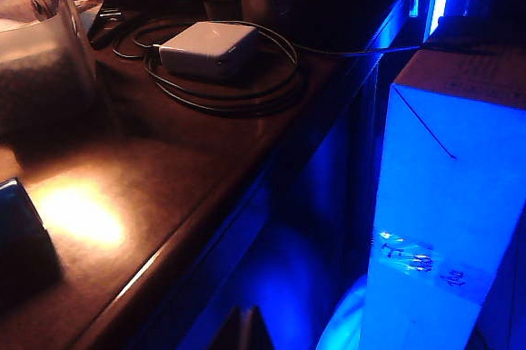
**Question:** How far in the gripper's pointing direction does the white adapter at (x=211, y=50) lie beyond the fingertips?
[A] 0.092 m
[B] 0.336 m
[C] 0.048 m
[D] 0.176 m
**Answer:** [B]

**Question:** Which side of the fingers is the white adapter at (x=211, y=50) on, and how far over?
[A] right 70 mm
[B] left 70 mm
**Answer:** [B]

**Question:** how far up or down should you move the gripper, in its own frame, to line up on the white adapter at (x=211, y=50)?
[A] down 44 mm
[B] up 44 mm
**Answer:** [A]

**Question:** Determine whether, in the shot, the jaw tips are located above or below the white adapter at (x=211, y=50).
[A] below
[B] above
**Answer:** [A]

